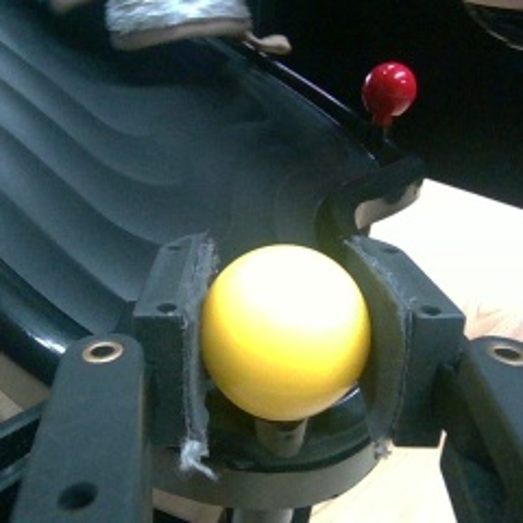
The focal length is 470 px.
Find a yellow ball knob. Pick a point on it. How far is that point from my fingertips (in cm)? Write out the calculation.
Where the fingertips would meet: at (273, 293), depth ≈ 11.4 cm
Yellow ball knob: at (288, 327), depth ≈ 8.2 cm
Forward = object depth − fingertip depth = 8.2 − 11.4 = -3.2 cm
Right of the fingertips ≈ 0.0 cm
Down from the fingertips ≈ 0.4 cm
Distance = √(forward² + right² + down²) = √((-3.2)² + 0.0² + 0.4²) = 3.2 cm
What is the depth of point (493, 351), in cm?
7.1
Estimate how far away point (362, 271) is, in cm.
9.5
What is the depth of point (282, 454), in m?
0.110
